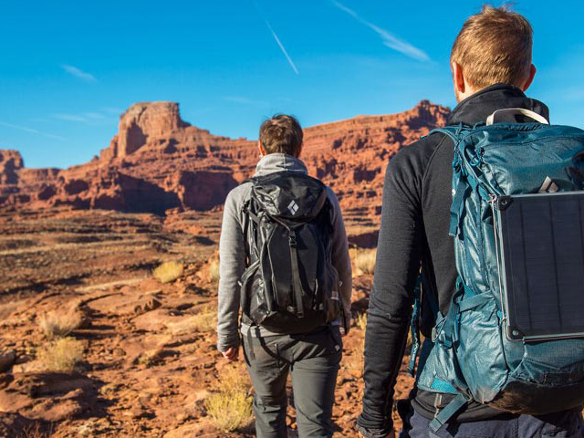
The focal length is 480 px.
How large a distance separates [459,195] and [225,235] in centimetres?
156

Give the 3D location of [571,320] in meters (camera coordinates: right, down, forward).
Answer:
(0.63, 0.23, 1.04)

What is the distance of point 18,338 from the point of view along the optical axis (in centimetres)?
752

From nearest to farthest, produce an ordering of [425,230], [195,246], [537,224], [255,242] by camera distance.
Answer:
[537,224]
[425,230]
[255,242]
[195,246]

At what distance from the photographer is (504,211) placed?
1065mm

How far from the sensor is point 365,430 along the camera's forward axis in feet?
4.58

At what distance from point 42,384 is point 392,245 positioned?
16.0 feet

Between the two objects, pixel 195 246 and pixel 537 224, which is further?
pixel 195 246

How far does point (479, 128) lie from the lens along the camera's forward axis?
1215 millimetres

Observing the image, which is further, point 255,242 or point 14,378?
point 14,378

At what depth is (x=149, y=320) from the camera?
25.6ft

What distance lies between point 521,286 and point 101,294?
10431mm

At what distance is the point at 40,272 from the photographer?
2649 cm

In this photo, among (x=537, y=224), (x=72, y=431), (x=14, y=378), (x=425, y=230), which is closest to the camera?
(x=537, y=224)

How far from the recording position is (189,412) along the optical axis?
4.36m

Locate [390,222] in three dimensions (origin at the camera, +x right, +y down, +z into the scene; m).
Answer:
(0.28, 0.01, 1.37)

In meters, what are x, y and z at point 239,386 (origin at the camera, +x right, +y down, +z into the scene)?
(-0.49, 1.59, 4.64)

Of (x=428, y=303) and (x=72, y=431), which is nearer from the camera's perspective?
(x=428, y=303)

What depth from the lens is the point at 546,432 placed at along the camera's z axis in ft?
3.87

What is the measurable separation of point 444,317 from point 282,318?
3.58 ft

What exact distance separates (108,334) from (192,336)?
58.1 inches

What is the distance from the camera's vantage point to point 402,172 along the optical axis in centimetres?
132
